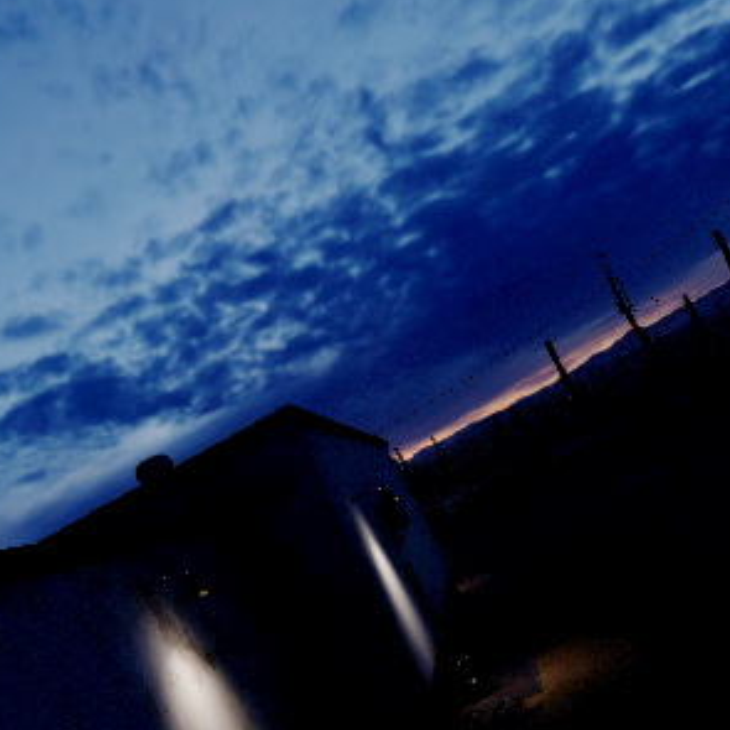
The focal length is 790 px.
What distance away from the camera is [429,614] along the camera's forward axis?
14574 mm

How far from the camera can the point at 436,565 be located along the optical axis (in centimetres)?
1998

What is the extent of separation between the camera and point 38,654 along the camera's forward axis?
5279mm

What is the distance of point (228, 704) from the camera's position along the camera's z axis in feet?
25.6

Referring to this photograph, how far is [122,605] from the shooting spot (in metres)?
6.85

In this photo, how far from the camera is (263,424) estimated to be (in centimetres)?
1050

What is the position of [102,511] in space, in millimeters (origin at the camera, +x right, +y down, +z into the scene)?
(-3696, 2089, 10601)

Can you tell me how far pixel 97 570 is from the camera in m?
6.79

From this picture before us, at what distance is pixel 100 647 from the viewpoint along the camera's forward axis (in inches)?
240

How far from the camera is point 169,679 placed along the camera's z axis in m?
6.90
